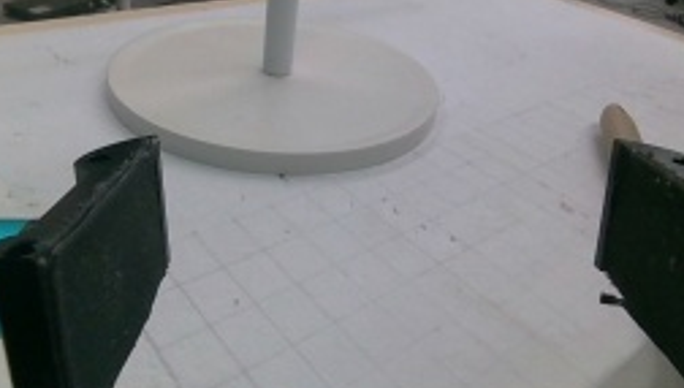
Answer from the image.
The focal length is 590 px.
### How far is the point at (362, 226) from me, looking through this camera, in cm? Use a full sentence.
In this image, the depth of the point at (362, 226) is roughly 27.6 cm.

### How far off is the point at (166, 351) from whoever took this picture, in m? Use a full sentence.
The distance from the camera to the point at (166, 351) is 0.206 m.

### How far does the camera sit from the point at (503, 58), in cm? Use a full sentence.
Along the camera's viewing axis, the point at (503, 58) is 48.2 cm out.

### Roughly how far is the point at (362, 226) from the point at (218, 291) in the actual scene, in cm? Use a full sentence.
The direct distance between the point at (362, 226) and the point at (218, 291) works out to 7.6 cm.

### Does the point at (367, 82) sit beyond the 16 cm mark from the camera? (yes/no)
yes

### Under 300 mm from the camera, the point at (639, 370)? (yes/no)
yes

